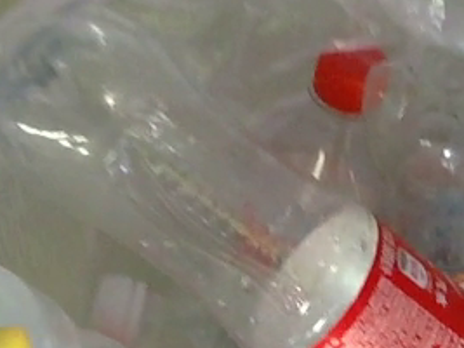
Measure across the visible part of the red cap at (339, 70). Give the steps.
Real size ≈ 2.3 cm
Edges: (316, 60), (366, 82)
Size in the image = √((366 − 316)² + (82 − 60)²) = 55 px
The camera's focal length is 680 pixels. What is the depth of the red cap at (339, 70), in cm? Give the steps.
Distance from the camera = focal length × real size ÷ size in the image = 680 × 2.3 ÷ 55 = 28.4 cm
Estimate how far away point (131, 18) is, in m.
0.240
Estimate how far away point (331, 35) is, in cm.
26.0
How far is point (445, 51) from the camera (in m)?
0.222
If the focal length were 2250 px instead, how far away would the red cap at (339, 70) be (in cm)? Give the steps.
Distance from the camera = focal length × real size ÷ size in the image = 2250 × 2.3 ÷ 55 = 94.1 cm
